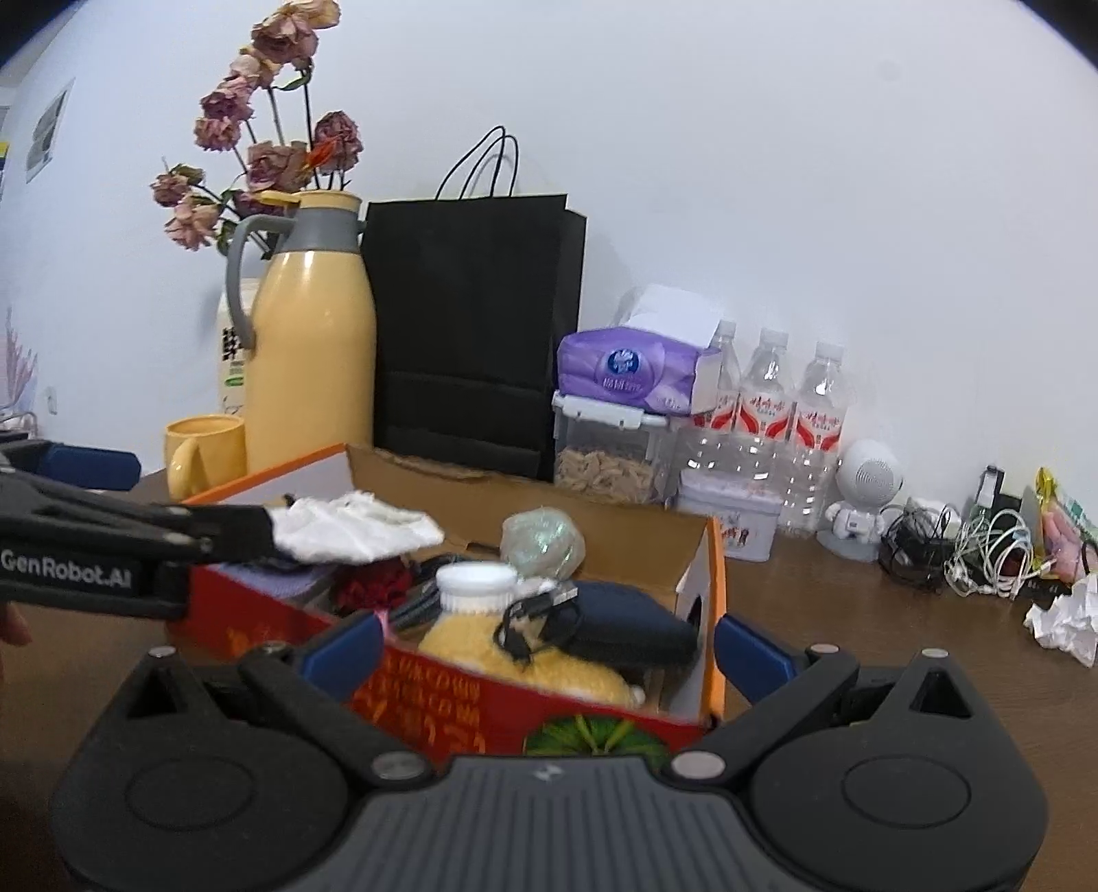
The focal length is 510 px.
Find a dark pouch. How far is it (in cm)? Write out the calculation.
Location: (611, 624)
Edges: (555, 607), (696, 650)
Span in the image = sqrt((696 - 555)**2 + (650 - 607)**2) = 147 px
True span ~ 7.0 cm
Depth = focal length * true span / span in the image = 510 * 7.0 / 147 = 24.3 cm
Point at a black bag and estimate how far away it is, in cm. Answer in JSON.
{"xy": [474, 283], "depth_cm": 50.1}
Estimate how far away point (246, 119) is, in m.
0.39
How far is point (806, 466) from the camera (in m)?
0.52
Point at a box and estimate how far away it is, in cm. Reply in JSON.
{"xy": [440, 707], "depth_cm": 19.5}
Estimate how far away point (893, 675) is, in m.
0.08
